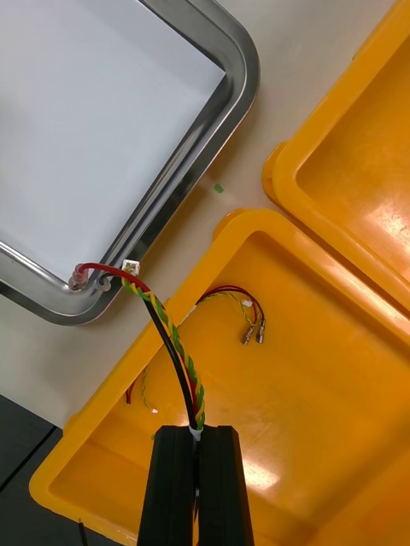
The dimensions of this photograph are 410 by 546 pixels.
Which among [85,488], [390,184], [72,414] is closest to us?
[390,184]

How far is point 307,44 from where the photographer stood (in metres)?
0.25

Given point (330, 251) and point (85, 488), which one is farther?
point (85, 488)

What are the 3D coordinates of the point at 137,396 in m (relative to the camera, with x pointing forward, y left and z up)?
(0.328, 0.059, -0.121)

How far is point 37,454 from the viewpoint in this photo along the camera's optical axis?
20.40 inches

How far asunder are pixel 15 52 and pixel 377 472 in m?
0.52

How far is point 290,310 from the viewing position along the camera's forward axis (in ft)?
1.00

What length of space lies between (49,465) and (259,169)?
0.29 m

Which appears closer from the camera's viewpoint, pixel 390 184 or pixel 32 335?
pixel 390 184

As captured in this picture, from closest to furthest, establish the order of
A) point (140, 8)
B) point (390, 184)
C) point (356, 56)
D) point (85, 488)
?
point (356, 56)
point (140, 8)
point (390, 184)
point (85, 488)

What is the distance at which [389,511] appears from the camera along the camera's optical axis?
1.147 feet

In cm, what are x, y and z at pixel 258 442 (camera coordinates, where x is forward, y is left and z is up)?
(34.9, -6.3, -17.7)

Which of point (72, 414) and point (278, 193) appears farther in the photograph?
point (72, 414)

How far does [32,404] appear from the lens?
32.9cm

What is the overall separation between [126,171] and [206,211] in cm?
7.1

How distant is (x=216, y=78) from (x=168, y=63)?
36 millimetres

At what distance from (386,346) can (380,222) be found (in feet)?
0.40

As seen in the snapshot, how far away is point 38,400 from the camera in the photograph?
12.89 inches

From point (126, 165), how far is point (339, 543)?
1.469ft

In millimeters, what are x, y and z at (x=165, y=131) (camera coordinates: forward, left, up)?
(258, 25, 108)

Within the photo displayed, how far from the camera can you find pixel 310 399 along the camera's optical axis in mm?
336

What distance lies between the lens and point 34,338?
1.011ft

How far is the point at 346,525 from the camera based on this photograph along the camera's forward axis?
373 mm
